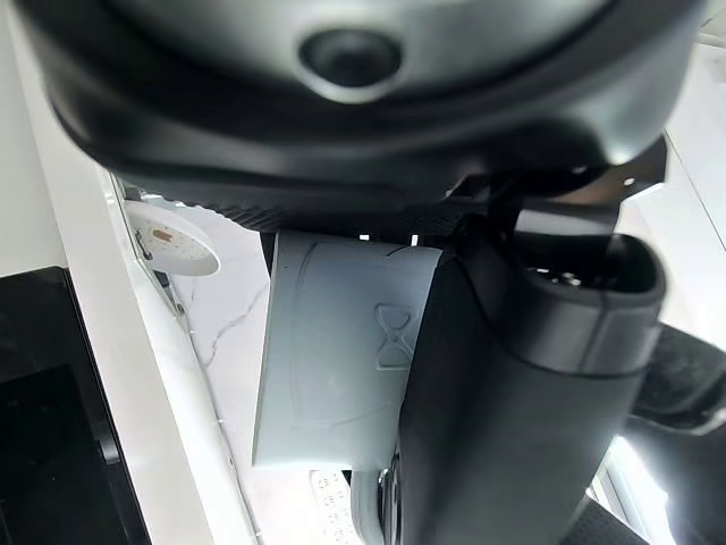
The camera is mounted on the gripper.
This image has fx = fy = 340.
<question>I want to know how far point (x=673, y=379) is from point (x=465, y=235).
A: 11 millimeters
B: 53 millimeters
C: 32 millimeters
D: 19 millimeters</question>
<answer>B</answer>
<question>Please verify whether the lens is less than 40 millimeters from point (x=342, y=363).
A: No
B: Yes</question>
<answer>A</answer>
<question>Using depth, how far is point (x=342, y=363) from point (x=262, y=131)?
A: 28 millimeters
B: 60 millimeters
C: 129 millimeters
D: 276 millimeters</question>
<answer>B</answer>
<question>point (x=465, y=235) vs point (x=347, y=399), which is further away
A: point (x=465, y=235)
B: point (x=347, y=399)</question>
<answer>B</answer>
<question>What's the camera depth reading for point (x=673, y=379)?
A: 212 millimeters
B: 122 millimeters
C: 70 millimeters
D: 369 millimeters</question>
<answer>C</answer>
